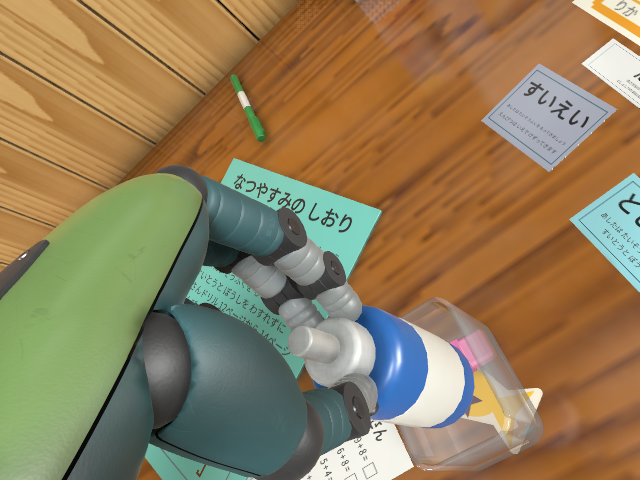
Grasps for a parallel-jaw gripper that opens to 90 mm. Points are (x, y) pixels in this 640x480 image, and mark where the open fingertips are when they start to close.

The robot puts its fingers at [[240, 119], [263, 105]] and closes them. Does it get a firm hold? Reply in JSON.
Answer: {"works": true}

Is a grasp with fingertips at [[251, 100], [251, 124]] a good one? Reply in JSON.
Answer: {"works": false, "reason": "too_narrow"}

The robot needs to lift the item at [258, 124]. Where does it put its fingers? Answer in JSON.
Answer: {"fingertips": [[239, 116], [258, 98]]}

